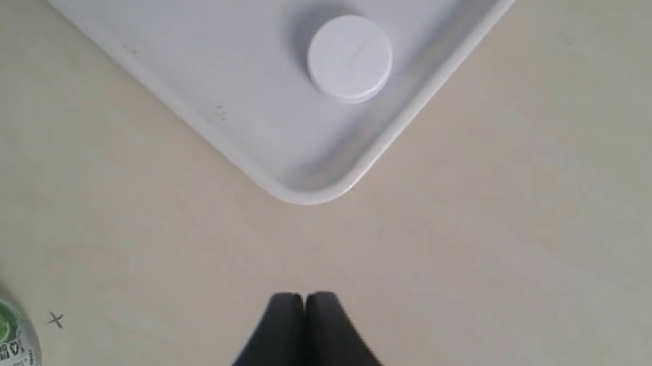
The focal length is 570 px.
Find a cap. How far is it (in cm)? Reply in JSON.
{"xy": [349, 59], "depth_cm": 26.9}
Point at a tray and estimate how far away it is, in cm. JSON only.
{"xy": [164, 17], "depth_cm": 29.1}
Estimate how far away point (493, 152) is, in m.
0.27
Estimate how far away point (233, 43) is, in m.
0.29
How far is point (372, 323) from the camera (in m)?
0.27
